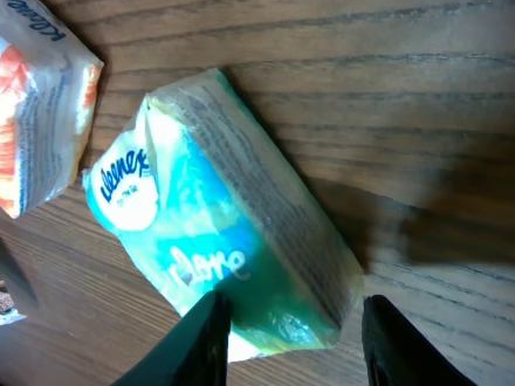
the orange pack at pixel x=16, y=95 vertical offset from gripper line, tool frame (centimetres): up by 4.7
the teal tissue pack at pixel x=217, y=215 alignment move from the gripper axis (centimetres): left by 1.9, up by 2.8
the orange pack at pixel x=16, y=95 sideways distance from gripper (centimetres): left by 8.3
